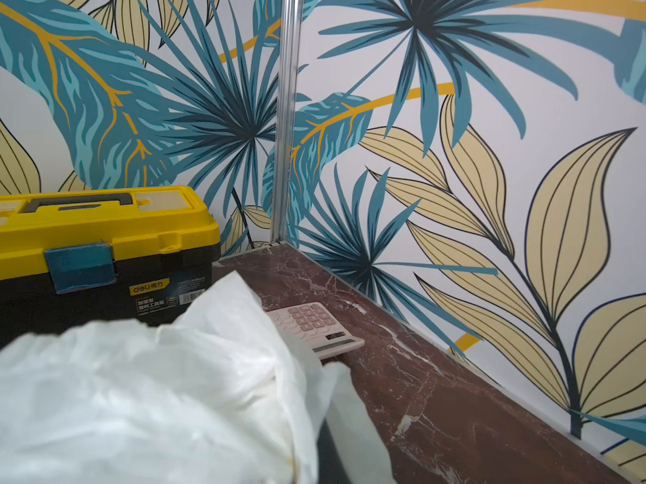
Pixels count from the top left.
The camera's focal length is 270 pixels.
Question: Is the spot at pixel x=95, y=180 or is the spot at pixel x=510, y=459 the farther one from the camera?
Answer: spot at pixel x=95, y=180

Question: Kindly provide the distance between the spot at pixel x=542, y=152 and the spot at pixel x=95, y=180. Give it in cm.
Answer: 71.1

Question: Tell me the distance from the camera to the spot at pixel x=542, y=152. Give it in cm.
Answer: 38.4

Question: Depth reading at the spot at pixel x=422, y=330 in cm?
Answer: 54.3

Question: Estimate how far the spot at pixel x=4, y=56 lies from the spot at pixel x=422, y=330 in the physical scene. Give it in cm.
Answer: 79.0

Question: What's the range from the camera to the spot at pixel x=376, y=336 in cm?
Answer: 48.5

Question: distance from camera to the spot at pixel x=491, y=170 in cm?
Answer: 42.6

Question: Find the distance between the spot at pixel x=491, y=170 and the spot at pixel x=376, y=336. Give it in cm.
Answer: 29.7

